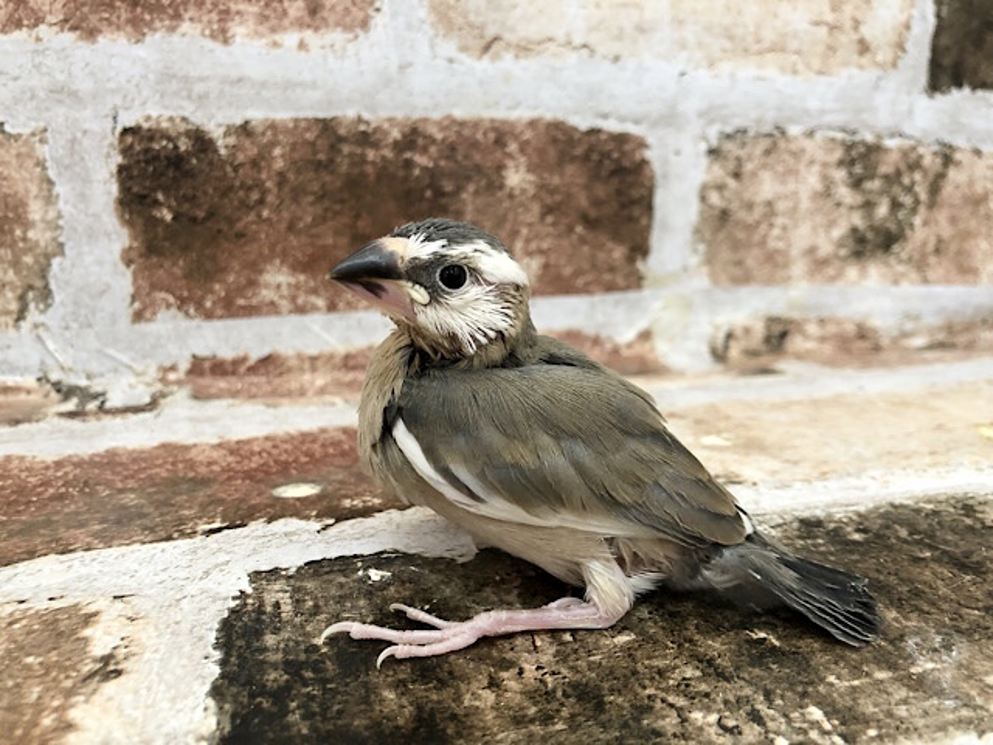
- Estimate how far the bird at <545, 455> lies from the surface at <284, 320> in the physical scene. I need it in centimetres. Round it.
= 13
- Estimate how far the surface at <851, 534> lies from the surface at <568, 294> in the physical scene. I need it in centimetres. Round it.
= 13
- How far back from the surface at <851, 534> is the surface at <284, 320> along the optical axis? I need it in centimetres. Round it.
= 8
- Is it the bird at <545, 455> or the surface at <568, 294> that's closer to the camera?
= bird at <545, 455>
- please estimate depth for the surface at <720, 107>
I need it in centimetres. Round it.
= 38
